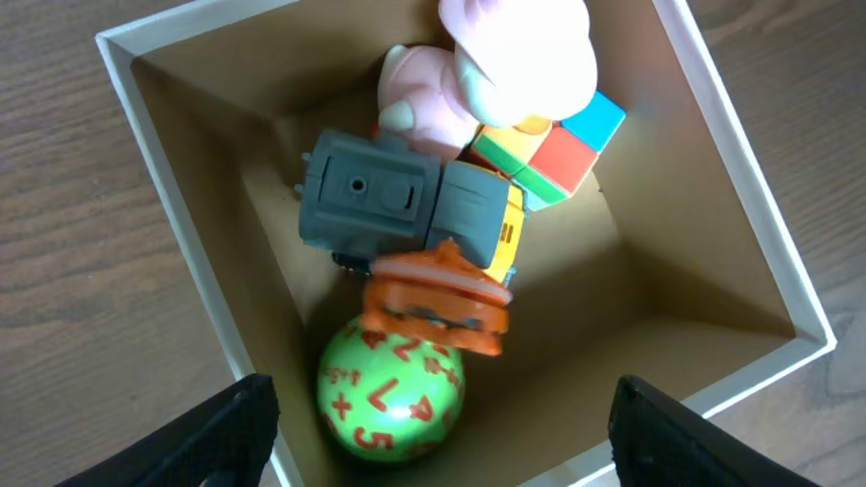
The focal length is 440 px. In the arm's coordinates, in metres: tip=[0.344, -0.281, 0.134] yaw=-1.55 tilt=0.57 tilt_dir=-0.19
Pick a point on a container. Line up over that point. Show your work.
Container: pixel (663, 286)
Spot straight below the gripper: (408, 348)
Error right in the image ≈ 0.137 m
Error up in the image ≈ 0.026 m
Image right, in the arm's axes = (cos(yaw), sin(yaw)) = (cos(-1.55), sin(-1.55)) = (0.021, -1.000)
Image up, in the arm's axes = (-sin(yaw), cos(yaw)) = (1.000, 0.021)
Move = error right × image right + error up × image up = 0.137 × (0.021, -1.000) + 0.026 × (1.000, 0.021) = (0.029, -0.136) m
Target = tip + move = (0.344, -0.281) + (0.029, -0.136) = (0.373, -0.417) m
Distance to move = √(0.029² + (-0.136)²) = 0.139 m
Lined up before moving (within 0.02 m)? 0.139 ≥ 0.02, so no
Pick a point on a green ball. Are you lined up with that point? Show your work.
Green ball: pixel (393, 383)
Spot straight below the gripper: (408, 348)
Error right in the image ≈ -0.005 m
Error up in the image ≈ -0.013 m
Image right, in the arm's axes = (cos(yaw), sin(yaw)) = (cos(-1.55), sin(-1.55)) = (0.021, -1.000)
Image up, in the arm's axes = (-sin(yaw), cos(yaw)) = (1.000, 0.021)
Move = error right × image right + error up × image up = -0.005 × (0.021, -1.000) + (-0.013) × (1.000, 0.021) = (-0.013, 0.005) m
Target = tip + move = (0.344, -0.281) + (-0.013, 0.005) = (0.331, -0.276) m
Distance to move = √((-0.013)² + 0.005²) = 0.014 m
Lined up (within 0.02 m)? 0.014 < 0.02, so yes
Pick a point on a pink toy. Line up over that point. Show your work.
Pink toy: pixel (516, 73)
Spot straight below the gripper: (408, 348)
Error right in the image ≈ 0.034 m
Error up in the image ≈ 0.099 m
Image right, in the arm's axes = (cos(yaw), sin(yaw)) = (cos(-1.55), sin(-1.55)) = (0.021, -1.000)
Image up, in the arm's axes = (-sin(yaw), cos(yaw)) = (1.000, 0.021)
Move = error right × image right + error up × image up = 0.034 × (0.021, -1.000) + 0.099 × (1.000, 0.021) = (0.100, -0.032) m
Target = tip + move = (0.344, -0.281) + (0.100, -0.032) = (0.444, -0.313) m
Distance to move = √(0.100² + (-0.032)²) = 0.105 m
Lined up before moving (within 0.02 m)? 0.105 ≥ 0.02, so no
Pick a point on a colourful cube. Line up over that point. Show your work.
Colourful cube: pixel (593, 123)
Spot straight below the gripper: (408, 348)
Error right in the image ≈ 0.082 m
Error up in the image ≈ 0.097 m
Image right, in the arm's axes = (cos(yaw), sin(yaw)) = (cos(-1.55), sin(-1.55)) = (0.021, -1.000)
Image up, in the arm's axes = (-sin(yaw), cos(yaw)) = (1.000, 0.021)
Move = error right × image right + error up × image up = 0.082 × (0.021, -1.000) + 0.097 × (1.000, 0.021) = (0.099, -0.080) m
Target = tip + move = (0.344, -0.281) + (0.099, -0.080) = (0.443, -0.361) m
Distance to move = √(0.099² + (-0.080)²) = 0.127 m
Lined up before moving (within 0.02 m)? 0.127 ≥ 0.02, so no
